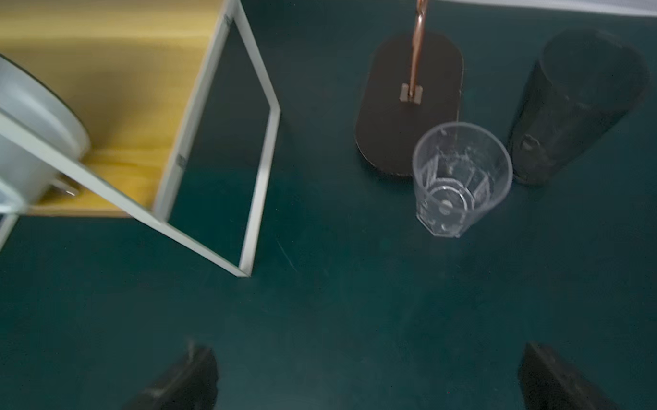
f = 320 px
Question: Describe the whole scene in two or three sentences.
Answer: A dark green surface holds a clear tumbler, a dark cup and a copper-coloured rod on a dark base, grouped towards the upper right. At the upper left is a white-framed stand with a yellowish wooden panel and a white rounded object. Two dark gripper fingertips show at the bottom edge, with nothing held between them.

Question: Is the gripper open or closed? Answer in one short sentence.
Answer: The gripper is open.

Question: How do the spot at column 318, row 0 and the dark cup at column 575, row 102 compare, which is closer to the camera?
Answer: The dark cup at column 575, row 102

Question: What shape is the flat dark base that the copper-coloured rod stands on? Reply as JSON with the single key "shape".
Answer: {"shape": "rounded oblong"}

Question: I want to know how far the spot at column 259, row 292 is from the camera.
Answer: 14 inches

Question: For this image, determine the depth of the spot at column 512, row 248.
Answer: 13 inches

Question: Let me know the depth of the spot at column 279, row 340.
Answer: 13 inches

